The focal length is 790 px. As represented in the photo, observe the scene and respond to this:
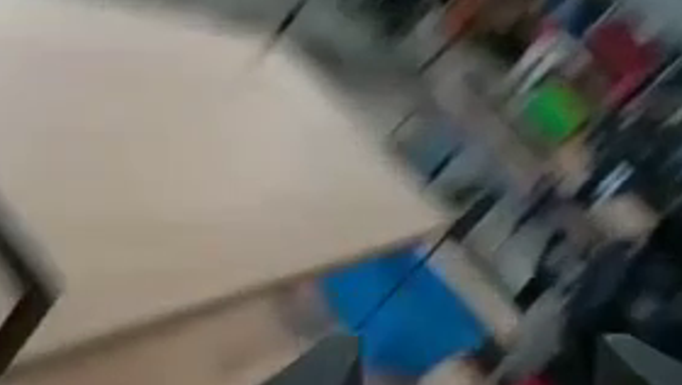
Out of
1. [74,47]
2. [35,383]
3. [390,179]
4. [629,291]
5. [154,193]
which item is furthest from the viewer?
[629,291]

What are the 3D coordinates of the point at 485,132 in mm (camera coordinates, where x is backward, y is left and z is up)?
(-2069, -388, 156)

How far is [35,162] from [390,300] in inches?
15.16

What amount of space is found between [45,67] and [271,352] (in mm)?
284

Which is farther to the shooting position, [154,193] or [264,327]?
[264,327]

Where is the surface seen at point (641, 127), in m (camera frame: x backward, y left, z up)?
(-1.998, -0.787, 0.168)

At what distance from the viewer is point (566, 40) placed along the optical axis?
361.8cm

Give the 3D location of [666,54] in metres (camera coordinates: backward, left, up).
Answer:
(-3.449, -1.468, 0.620)

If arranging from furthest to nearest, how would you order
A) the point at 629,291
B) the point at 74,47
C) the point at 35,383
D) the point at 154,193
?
the point at 629,291, the point at 35,383, the point at 74,47, the point at 154,193

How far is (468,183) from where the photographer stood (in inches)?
82.13

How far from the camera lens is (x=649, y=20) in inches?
137.01

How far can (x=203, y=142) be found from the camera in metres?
0.39

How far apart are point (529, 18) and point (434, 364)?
3240 millimetres

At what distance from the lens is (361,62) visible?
3617 millimetres

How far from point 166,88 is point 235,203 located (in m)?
0.09

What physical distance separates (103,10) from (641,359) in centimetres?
39.4

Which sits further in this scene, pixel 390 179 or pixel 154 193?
pixel 390 179

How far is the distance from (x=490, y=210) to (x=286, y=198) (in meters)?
1.71

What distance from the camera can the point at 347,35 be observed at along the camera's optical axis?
3.82 metres

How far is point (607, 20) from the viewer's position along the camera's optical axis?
11.577 feet

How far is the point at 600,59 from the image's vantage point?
11.658ft

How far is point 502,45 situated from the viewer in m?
3.73
